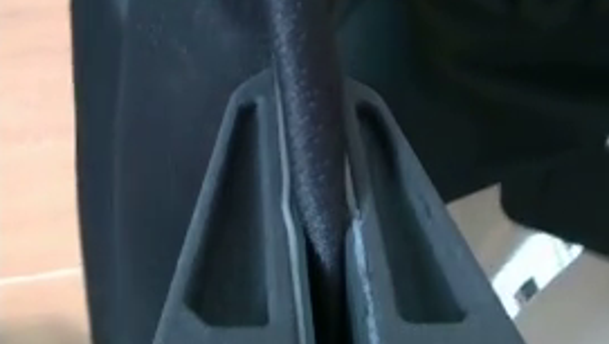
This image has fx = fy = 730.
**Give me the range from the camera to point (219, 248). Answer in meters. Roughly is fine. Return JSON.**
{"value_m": 0.10}

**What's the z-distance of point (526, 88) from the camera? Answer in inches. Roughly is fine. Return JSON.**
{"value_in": 22}

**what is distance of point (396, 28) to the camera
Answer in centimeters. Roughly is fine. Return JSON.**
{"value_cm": 55}

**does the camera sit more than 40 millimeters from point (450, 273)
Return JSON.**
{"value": true}

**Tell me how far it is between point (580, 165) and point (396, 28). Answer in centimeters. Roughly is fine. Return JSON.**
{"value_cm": 20}

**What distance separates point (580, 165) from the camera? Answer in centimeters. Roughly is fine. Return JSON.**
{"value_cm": 62}

